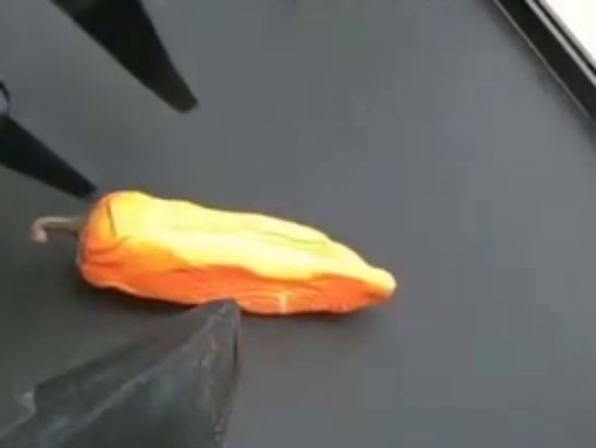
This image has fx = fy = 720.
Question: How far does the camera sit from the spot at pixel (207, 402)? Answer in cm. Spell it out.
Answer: Ten centimetres

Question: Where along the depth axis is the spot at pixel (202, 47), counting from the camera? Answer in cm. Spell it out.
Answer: Forty-one centimetres

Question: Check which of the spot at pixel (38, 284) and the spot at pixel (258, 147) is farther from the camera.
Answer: The spot at pixel (258, 147)

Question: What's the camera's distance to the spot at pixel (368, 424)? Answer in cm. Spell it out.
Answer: Twenty-nine centimetres

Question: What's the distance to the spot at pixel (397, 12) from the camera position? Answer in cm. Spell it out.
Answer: Forty-seven centimetres

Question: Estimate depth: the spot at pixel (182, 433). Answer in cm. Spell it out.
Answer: Nine centimetres

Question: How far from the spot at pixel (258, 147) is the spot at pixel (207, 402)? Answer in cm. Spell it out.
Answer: Twenty-eight centimetres

